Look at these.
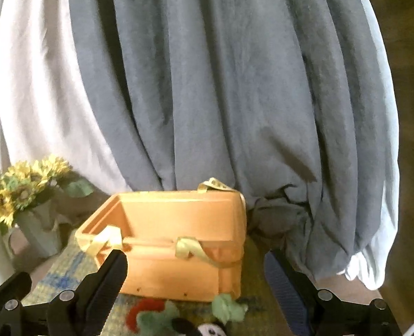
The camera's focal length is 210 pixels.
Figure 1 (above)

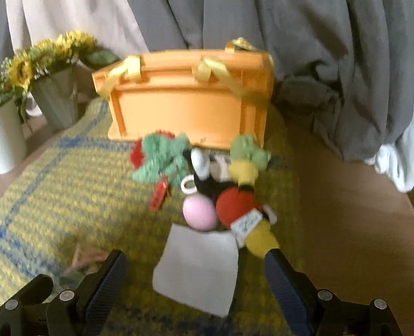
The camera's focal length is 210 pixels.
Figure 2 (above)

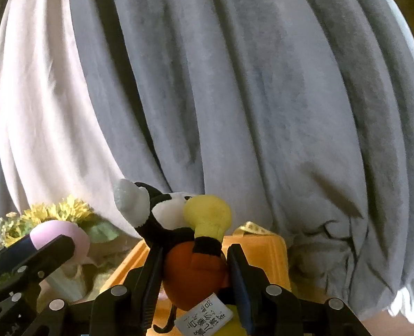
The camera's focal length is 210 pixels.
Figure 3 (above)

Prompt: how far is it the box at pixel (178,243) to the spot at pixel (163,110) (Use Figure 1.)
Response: Somewhere around 11.9 in.

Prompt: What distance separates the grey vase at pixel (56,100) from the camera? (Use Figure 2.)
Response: Estimated at 17.1 in.

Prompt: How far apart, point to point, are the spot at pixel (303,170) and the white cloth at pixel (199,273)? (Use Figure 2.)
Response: The distance is about 9.3 in.

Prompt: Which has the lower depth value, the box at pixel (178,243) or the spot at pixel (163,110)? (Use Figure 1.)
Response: Going with the box at pixel (178,243).

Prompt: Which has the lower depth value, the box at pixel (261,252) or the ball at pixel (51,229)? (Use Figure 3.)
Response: Going with the ball.

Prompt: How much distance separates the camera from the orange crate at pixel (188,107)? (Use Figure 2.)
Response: Roughly 12.8 in from the viewpoint.

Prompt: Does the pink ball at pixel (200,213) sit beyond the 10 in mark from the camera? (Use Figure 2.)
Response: no

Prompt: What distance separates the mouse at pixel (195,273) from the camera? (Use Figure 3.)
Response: I'd estimate 3.6 in.

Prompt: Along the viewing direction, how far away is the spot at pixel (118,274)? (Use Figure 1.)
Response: 3.4 in.

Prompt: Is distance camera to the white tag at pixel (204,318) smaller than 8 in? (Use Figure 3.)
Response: yes

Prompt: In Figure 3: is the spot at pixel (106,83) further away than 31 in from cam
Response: no

